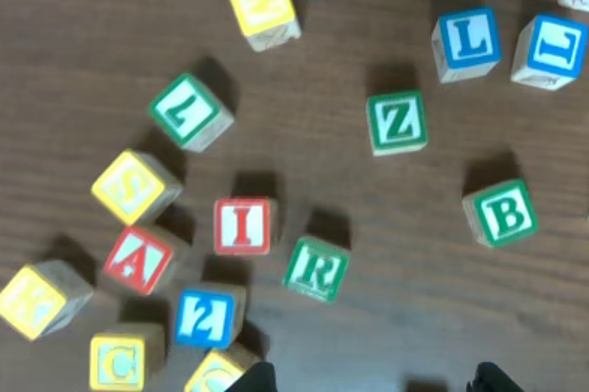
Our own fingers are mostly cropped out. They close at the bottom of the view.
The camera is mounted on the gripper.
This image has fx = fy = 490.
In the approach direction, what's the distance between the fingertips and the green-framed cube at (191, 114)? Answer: 19.0 cm
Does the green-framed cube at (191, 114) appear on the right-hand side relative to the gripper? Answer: no
